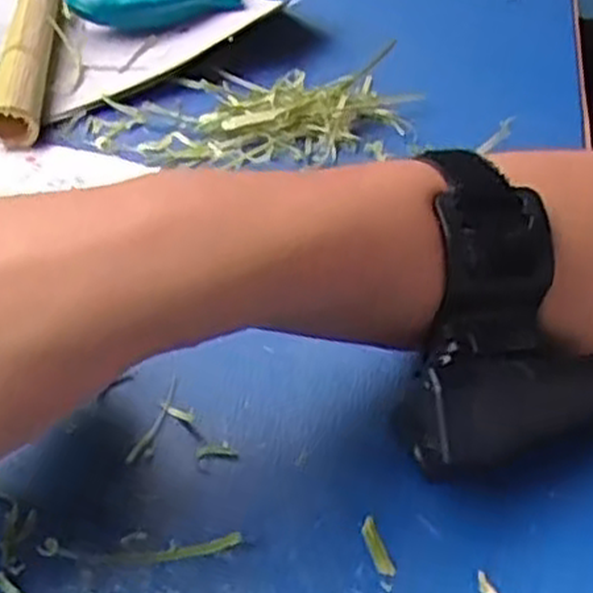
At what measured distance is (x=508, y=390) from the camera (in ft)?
0.891

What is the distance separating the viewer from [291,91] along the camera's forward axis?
461mm

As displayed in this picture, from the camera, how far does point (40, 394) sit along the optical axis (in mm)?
225

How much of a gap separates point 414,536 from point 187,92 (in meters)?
0.299

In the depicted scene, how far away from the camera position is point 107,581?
10.40 inches

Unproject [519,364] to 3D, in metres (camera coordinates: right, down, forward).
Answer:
(0.071, 0.022, 0.277)

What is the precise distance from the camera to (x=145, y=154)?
1.445ft

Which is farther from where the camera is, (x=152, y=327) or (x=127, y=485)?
(x=127, y=485)

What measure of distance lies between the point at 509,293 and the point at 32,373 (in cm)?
14.2

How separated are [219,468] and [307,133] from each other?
0.213 m

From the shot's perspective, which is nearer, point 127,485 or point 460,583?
point 460,583

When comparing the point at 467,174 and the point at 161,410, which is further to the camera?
the point at 161,410

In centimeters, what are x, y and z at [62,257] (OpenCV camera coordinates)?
(-5.8, -1.0, 22.3)

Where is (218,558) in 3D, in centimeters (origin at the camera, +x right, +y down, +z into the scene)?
(-2.3, 7.8, 26.9)

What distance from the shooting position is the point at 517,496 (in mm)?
283

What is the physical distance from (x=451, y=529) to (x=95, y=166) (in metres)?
0.248

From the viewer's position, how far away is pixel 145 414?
1.036 ft

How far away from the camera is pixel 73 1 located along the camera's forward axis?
0.530 meters

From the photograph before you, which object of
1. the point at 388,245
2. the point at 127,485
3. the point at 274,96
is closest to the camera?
the point at 388,245

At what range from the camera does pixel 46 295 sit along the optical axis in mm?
220

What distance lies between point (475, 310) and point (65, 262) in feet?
0.416

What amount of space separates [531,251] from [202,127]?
0.237 metres

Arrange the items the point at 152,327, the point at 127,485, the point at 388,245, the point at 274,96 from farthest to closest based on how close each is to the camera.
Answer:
1. the point at 274,96
2. the point at 127,485
3. the point at 388,245
4. the point at 152,327
